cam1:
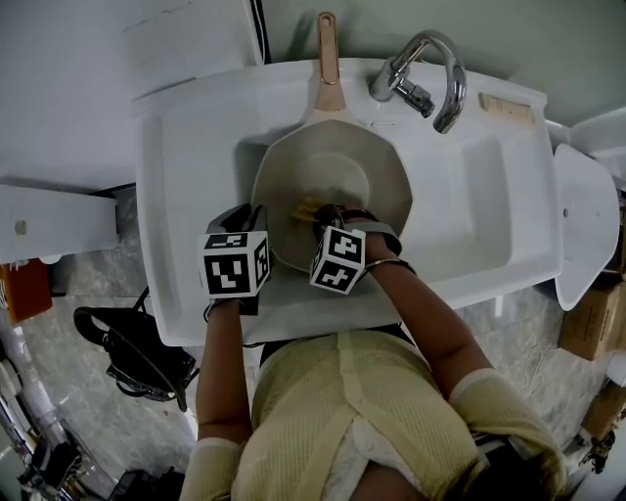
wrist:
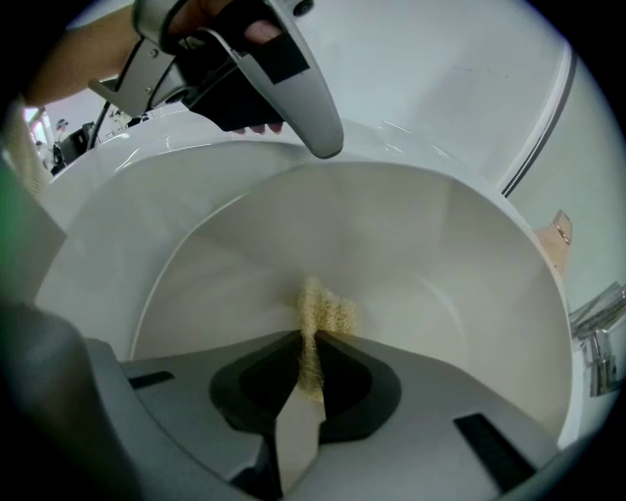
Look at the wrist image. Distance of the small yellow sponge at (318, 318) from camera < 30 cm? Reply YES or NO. YES
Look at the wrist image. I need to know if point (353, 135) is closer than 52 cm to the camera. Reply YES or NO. YES
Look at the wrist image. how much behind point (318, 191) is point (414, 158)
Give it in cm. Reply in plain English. Close to 10.1 cm.
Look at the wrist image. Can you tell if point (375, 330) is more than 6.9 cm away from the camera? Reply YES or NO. YES
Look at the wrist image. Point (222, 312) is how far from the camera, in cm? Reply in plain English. Its depth is about 9.9 cm.
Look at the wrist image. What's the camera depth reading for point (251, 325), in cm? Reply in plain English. 10.9 cm or so.
